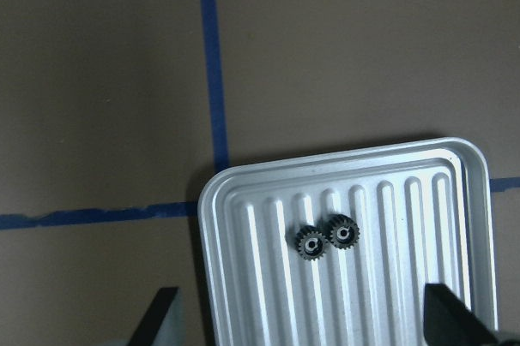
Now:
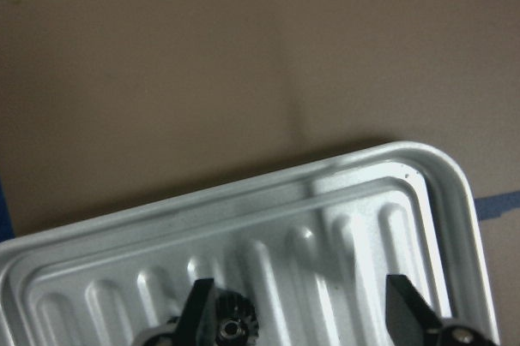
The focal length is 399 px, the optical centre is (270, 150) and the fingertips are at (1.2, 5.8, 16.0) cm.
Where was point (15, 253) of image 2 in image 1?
[231, 176]
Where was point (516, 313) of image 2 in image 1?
[507, 251]
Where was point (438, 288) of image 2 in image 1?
[461, 227]
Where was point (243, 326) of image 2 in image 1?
[351, 231]
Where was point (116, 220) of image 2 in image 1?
[284, 164]
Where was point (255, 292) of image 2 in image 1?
[356, 215]
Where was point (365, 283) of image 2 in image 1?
[419, 218]
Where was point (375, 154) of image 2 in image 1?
[436, 143]
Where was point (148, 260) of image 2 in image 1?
[298, 189]
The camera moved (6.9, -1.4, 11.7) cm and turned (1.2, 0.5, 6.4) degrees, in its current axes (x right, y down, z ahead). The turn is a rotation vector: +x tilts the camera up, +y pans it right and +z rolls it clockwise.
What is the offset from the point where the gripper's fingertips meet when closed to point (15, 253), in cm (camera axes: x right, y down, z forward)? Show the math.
In image 1: (231, 176)
Lens distortion: small
Corrected for the turn = (231, 176) rotated by (-1.2, -0.5, -6.4) degrees = (231, 189)
Shift in x = 231 - 15 = 216 px
Pixels from centre = 231 - 270 = -39 px
Depth = (focal length * move right - pixels from centre * move ahead) / shift = (399 * 6.9 - (-39) * 11.7) / 216 = (2753.1 - (-456.3)) / 216 = 3209.4 / 216 = 14.9 cm
Right of the camera = (x - centre x) * depth / focal length = (15 - 270) * 14.9 / 399 = -9.5 cm
Down from the camera = (y - centre y) * depth / focal length = (253 - 150) * 14.9 / 399 = 3.8 cm
From the fingertips = (right, down, depth) - fingertips = (-9.5, 3.8, 14.9) - (1.2, 5.8, 16.0) = (-10.7, -2.0, -1.1) cm
Between the fingers? no
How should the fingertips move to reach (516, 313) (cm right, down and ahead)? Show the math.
In image 1: (507, 251)
Lens distortion: small
Corrected for the turn = (507, 251) rotated by (-1.2, -0.5, -6.4) degrees = (514, 232)
Shift in y = 232 - 313 = -81 px
Pixels from centre = 232 - 150 = 82 px
Depth = (focal length * move down - pixels from centre * move ahead) / shift = (399 * (-1.4) - 82 * 11.7) / (-81) = (-558.6 - 959.4) / (-81) = -1518 / (-81) = 18.7 cm
Right of the camera = (x - centre x) * depth / focal length = (516 - 270) * 18.7 / 399 = 11.5 cm
Down from the camera = (y - centre y) * depth / focal length = (313 - 150) * 18.7 / 399 = 7.6 cm
From the fingertips = (right, down, depth) - fingertips = (11.5, 7.6, 18.7) - (1.2, 5.8, 16.0) = (10.3, 1.8, 2.7) cm
Between the fingers? no
